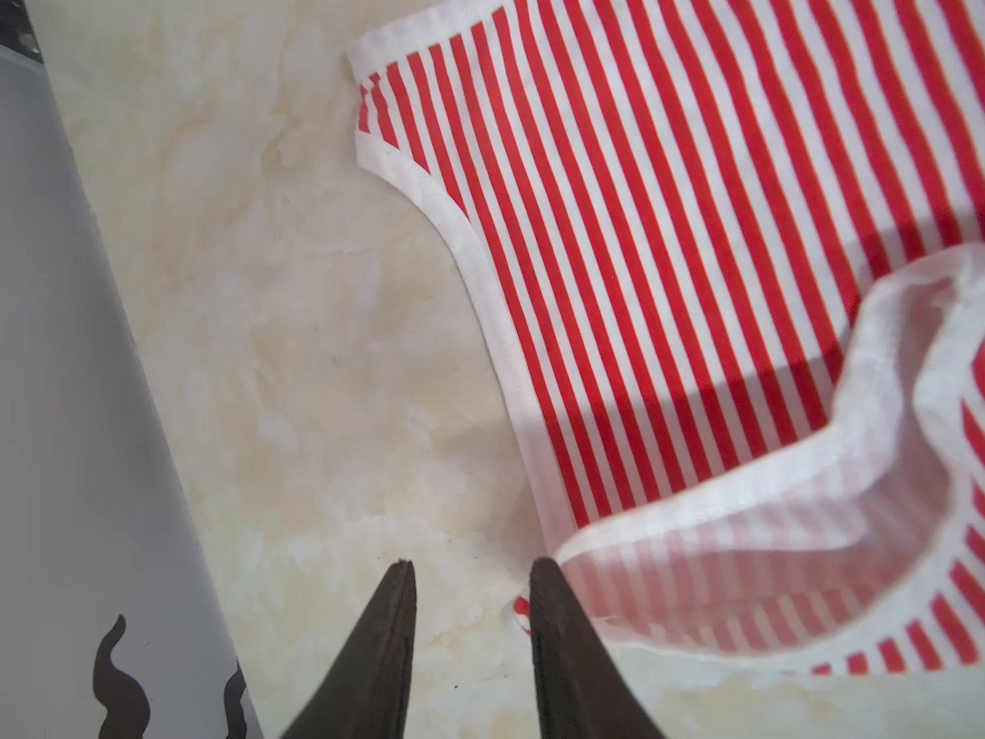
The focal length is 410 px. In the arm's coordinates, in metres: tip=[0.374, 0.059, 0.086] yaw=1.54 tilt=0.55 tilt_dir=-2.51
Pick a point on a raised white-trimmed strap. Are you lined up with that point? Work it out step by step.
Raised white-trimmed strap: pixel (766, 487)
Where the gripper would land: (530, 482)
Offset right in the picture ≈ 0.080 m
Offset up in the picture ≈ 0.008 m
Picture right, in the arm's axes = (cos(yaw), sin(yaw)) = (cos(1.54), sin(1.54)) = (0.031, 1.000)
Picture up, in the arm's axes = (-sin(yaw), cos(yaw)) = (-1.000, 0.031)
Move = offset right × picture right + offset up × picture up = 0.080 × (0.031, 1.000) + 0.008 × (-1.000, 0.031) = (-0.006, 0.080) m
New position = tip + move = (0.374, 0.059) + (-0.006, 0.080) = (0.368, 0.139) m
Length of the move = √((-0.006)² + 0.080²) = 0.080 m
Lined up (within 0.02 m)? 0.080 ≥ 0.02, so no
